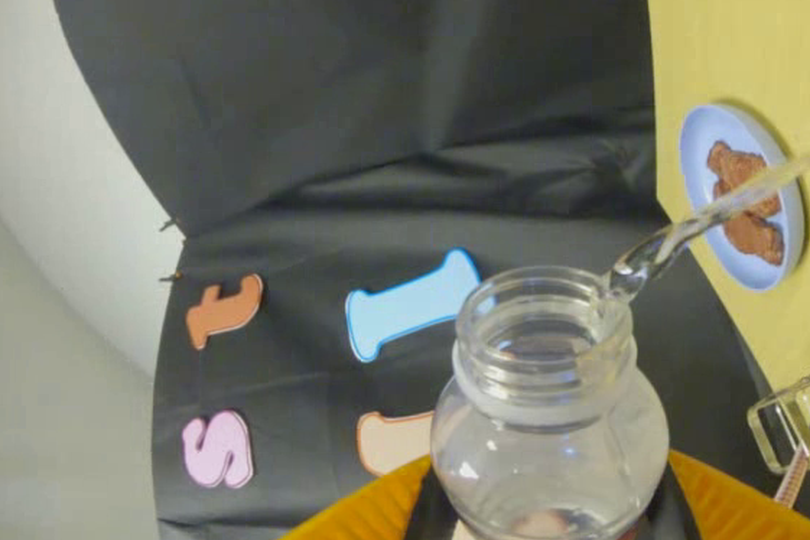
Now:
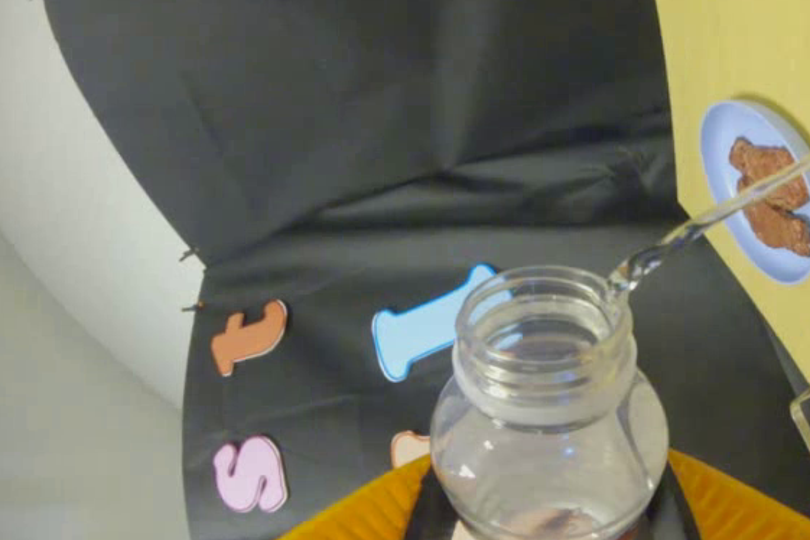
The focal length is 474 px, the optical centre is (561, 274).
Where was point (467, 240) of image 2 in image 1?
[445, 224]
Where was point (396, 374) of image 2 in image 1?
[366, 355]
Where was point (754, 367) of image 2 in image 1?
[723, 370]
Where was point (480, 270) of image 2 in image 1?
[456, 255]
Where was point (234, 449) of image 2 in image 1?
[203, 424]
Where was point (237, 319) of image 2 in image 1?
[213, 292]
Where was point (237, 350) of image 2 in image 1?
[211, 323]
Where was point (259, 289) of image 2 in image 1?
[236, 262]
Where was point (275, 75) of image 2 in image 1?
[266, 52]
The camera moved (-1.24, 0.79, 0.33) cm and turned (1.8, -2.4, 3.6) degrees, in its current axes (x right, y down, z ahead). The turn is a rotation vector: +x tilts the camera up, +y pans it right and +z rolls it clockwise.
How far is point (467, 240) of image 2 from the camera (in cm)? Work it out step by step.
Match in image 1: (445, 224)
Lens distortion: too large to triangulate
Estimated depth ~ 90.6 cm
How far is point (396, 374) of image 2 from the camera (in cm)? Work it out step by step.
Match in image 1: (366, 355)
Lens distortion: too large to triangulate
Estimated depth ~ 79.3 cm
